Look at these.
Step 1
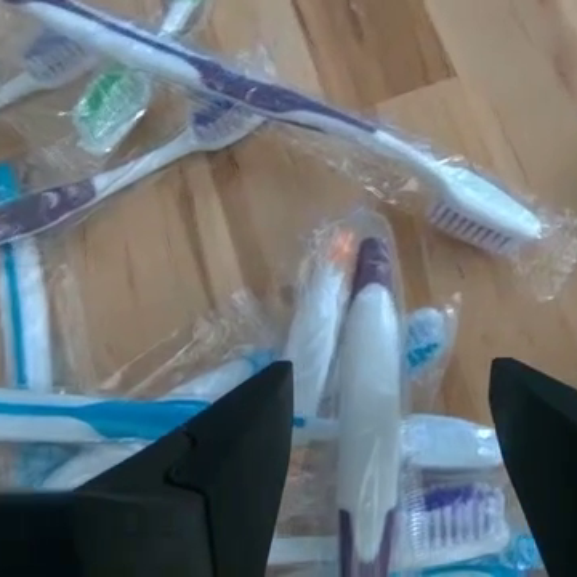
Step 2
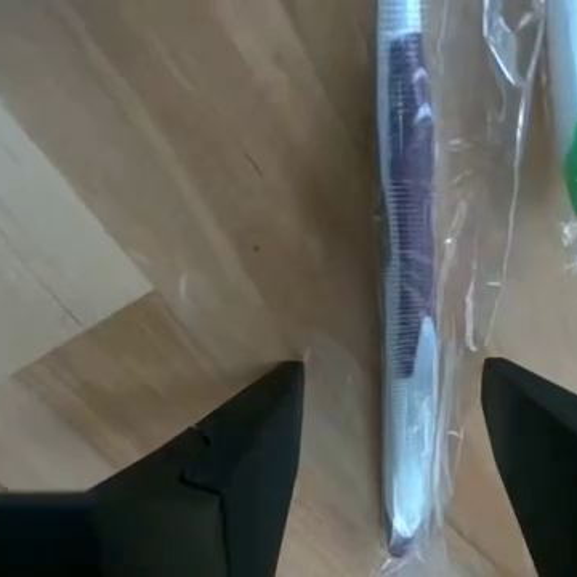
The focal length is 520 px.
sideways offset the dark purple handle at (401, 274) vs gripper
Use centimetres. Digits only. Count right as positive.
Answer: -0.2
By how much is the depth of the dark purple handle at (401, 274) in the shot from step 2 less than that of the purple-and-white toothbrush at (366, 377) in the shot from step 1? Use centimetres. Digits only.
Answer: 3.5
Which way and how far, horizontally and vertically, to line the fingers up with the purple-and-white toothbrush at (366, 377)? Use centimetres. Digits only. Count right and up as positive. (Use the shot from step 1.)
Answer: -0.7, -0.9
